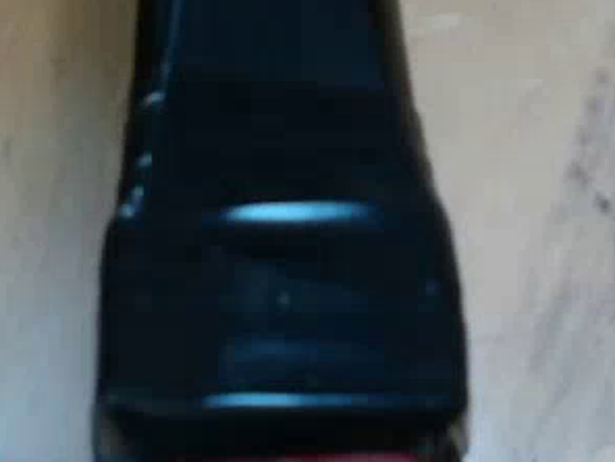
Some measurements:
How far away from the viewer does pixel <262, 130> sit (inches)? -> The depth is 3.9in.
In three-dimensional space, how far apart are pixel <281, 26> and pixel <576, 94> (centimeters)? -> Roughly 16.2cm.
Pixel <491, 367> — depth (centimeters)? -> Depth: 23.6cm.
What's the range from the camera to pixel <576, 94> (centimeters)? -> 25.8cm or so.
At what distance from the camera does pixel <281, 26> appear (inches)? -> Its depth is about 4.2in.
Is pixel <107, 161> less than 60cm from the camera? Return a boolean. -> True
